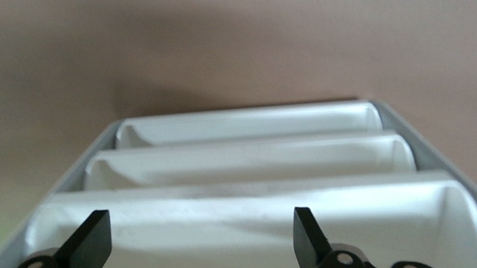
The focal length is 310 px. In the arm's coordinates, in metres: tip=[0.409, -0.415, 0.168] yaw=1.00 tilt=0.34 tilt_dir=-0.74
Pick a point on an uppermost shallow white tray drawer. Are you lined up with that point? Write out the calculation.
Uppermost shallow white tray drawer: pixel (354, 115)
Spot straight below the gripper: (222, 89)
Offset right in the image ≈ 0.128 m
Offset up in the image ≈ -0.016 m
Image right, in the arm's axes = (cos(yaw), sin(yaw)) = (cos(1.00), sin(1.00)) = (0.540, 0.841)
Image up, in the arm's axes = (-sin(yaw), cos(yaw)) = (-0.841, 0.540)
Move = offset right × image right + offset up × image up = 0.128 × (0.540, 0.841) + (-0.016) × (-0.841, 0.540) = (0.083, 0.099) m
Goal = tip + move = (0.409, -0.415) + (0.083, 0.099) = (0.492, -0.316) m
Length of the move = √(0.083² + 0.099²) = 0.129 m
Lined up (within 0.02 m)? 0.129 ≥ 0.02, so no
